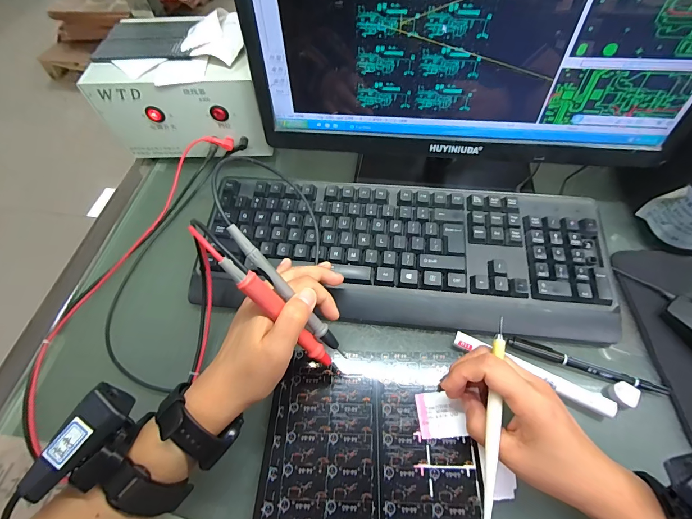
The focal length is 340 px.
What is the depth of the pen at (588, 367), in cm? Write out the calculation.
Edges: (507, 340), (670, 394)
Actual size parallel to the image plane ~ 16.5 cm
Size in pixels = sqrt((670 - 507)**2 + (394 - 340)**2) = 172 px
Depth = focal length * actual size / size in pixels = 340 * 16.5 / 172 = 32.6 cm
